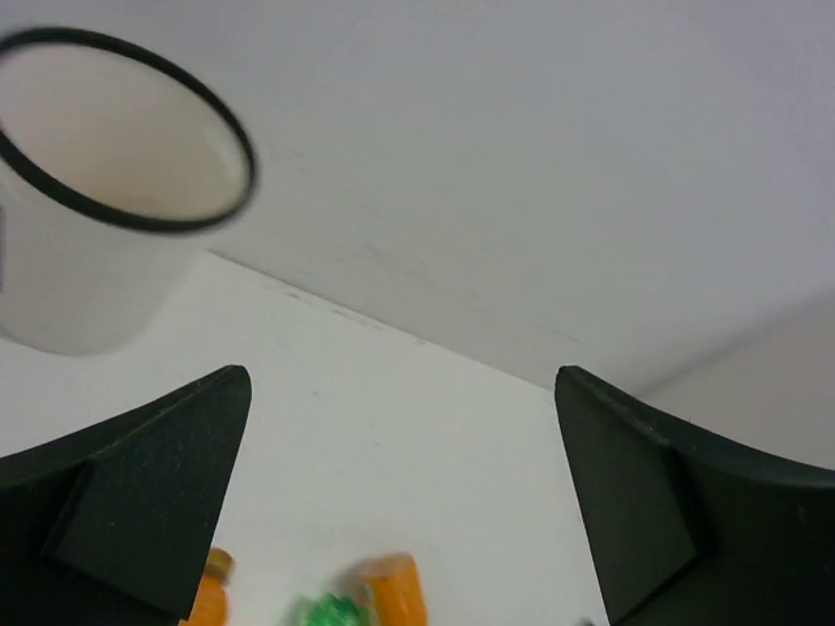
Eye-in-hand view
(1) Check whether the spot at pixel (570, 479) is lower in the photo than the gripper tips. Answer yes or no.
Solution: Yes.
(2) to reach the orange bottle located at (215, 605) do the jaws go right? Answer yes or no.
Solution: No.
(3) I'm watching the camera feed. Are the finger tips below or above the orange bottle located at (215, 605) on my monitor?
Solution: Above.
